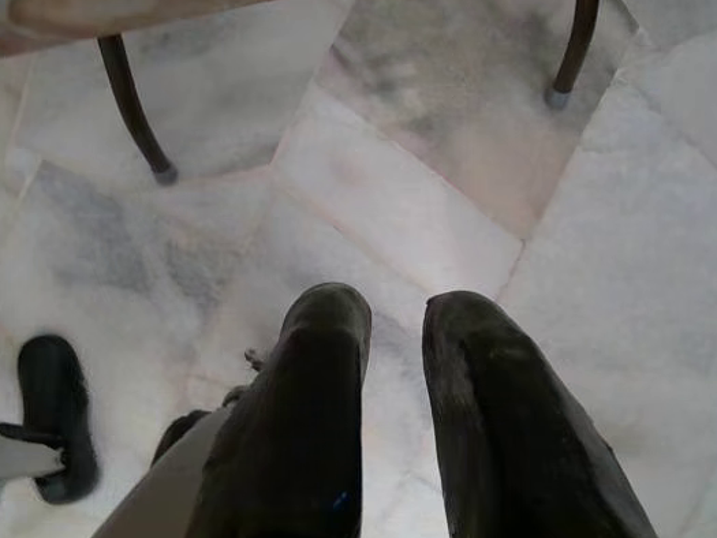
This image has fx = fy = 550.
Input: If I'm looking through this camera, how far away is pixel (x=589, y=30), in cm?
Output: 54.7 cm, roughly.
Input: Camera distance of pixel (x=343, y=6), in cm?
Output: Around 63.5 cm.
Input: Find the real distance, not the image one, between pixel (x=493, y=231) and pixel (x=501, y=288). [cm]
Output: It's about 6.7 cm.
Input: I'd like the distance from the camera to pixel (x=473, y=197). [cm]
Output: Estimated at 63.2 cm.
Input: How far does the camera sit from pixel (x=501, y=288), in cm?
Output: Looks like 63.1 cm.
